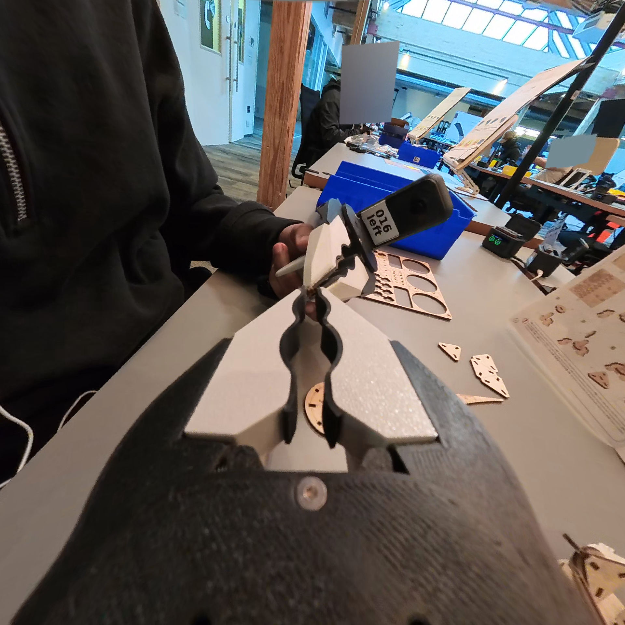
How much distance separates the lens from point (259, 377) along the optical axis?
7.9 centimetres

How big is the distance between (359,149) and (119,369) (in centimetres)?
170.9

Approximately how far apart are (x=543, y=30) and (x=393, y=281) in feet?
23.937

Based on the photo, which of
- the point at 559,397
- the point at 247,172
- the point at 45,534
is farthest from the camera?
the point at 247,172

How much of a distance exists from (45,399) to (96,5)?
26.2cm

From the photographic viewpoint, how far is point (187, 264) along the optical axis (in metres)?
0.399

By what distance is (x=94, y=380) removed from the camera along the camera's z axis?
0.657 ft

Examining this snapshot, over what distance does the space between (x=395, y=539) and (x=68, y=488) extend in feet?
0.647

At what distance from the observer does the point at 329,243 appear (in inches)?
7.15

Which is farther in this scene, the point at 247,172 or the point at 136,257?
the point at 247,172

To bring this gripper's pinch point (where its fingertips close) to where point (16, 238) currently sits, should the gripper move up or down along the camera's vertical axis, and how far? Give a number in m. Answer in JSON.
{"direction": "up", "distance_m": 0.030}

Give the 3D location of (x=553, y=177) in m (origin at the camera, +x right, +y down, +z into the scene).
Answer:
(2.317, -1.292, 2.517)

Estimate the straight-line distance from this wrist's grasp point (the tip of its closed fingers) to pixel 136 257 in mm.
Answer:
193

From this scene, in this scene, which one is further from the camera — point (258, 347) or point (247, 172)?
point (247, 172)

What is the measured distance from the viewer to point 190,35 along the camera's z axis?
3.088 m

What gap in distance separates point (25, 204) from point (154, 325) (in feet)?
0.393

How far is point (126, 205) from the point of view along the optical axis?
209 millimetres

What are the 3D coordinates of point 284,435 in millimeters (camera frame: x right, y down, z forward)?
(-8, 35, 74)

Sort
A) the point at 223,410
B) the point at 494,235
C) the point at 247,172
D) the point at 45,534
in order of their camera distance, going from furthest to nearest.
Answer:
the point at 247,172
the point at 494,235
the point at 45,534
the point at 223,410

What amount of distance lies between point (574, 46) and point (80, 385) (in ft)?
25.626

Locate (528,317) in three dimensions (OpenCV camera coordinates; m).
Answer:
(0.301, 0.007, 0.365)

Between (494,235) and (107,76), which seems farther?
(494,235)

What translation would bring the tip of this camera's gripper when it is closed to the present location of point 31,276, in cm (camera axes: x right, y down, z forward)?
(-17.9, -0.9, 1.5)

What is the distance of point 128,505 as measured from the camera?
5.1cm

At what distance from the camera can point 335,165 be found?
39.29 inches

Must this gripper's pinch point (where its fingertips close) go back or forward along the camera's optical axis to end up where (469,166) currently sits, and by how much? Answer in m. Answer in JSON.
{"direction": "forward", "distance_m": 3.778}

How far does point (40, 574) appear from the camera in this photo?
12.4 centimetres
